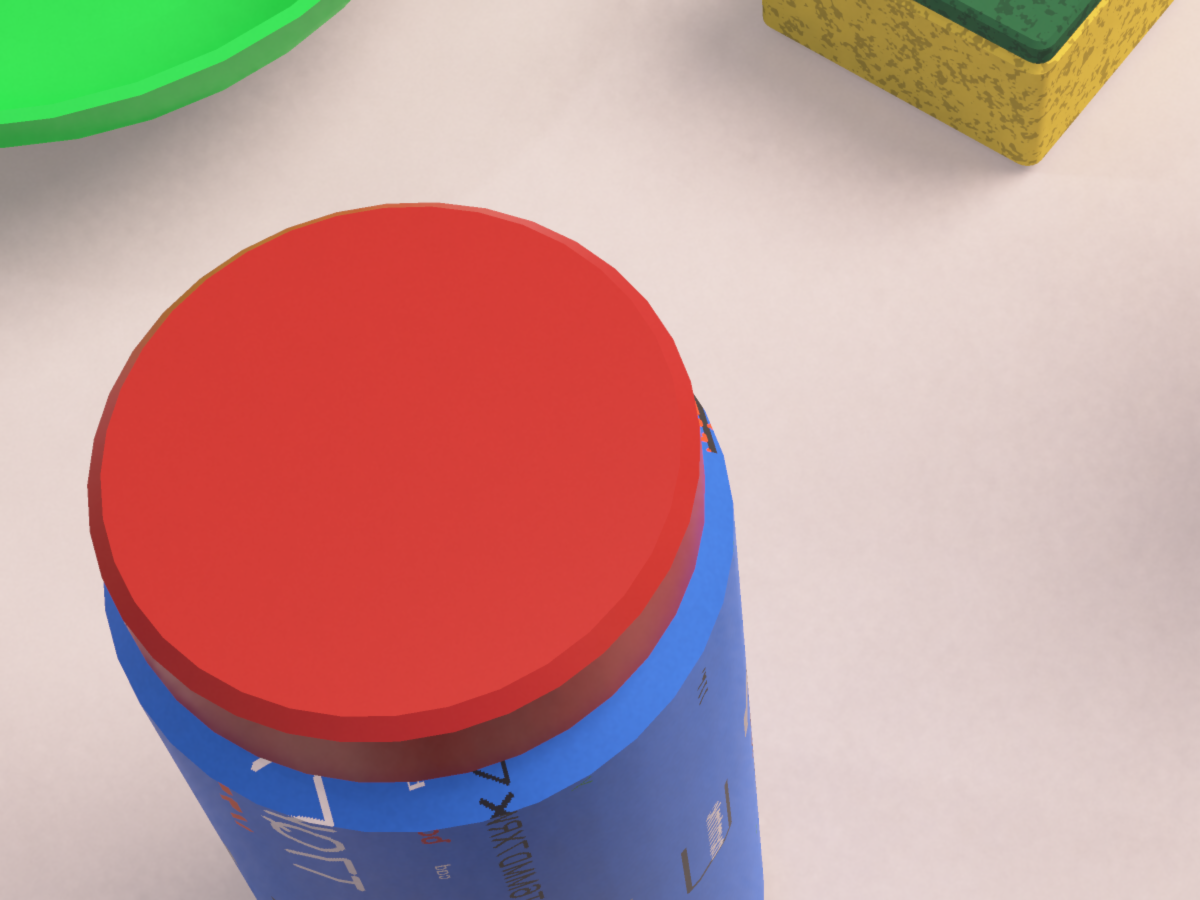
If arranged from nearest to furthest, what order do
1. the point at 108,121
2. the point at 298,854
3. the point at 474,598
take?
the point at 474,598, the point at 298,854, the point at 108,121

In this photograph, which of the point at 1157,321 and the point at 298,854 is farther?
the point at 1157,321

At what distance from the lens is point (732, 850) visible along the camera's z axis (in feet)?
1.120

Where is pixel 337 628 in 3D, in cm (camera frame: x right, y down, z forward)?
(-2.7, 1.9, 26.5)

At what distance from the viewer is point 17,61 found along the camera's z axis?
0.498 metres

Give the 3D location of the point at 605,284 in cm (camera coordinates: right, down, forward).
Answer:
(0.1, -1.9, 28.3)

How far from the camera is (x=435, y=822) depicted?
274 millimetres

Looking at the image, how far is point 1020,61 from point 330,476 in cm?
21.2

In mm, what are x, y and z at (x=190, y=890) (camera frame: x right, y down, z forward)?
(-67, 72, 414)

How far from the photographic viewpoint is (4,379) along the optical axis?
1.531 feet

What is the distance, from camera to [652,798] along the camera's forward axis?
29.4 centimetres

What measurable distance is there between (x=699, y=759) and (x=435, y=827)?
4.1 centimetres

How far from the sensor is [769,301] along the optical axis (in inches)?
18.15

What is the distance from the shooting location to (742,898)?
362 millimetres

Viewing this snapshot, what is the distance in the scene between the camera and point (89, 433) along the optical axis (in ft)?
1.507

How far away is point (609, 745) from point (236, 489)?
0.162 ft

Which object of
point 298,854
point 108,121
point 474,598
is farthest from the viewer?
point 108,121

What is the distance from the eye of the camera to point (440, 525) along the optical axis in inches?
10.63

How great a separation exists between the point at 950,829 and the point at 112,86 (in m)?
0.216

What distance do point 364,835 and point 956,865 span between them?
6.12 inches

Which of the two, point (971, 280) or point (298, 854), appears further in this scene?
point (971, 280)

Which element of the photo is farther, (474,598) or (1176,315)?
(1176,315)

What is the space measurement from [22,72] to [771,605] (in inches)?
7.33
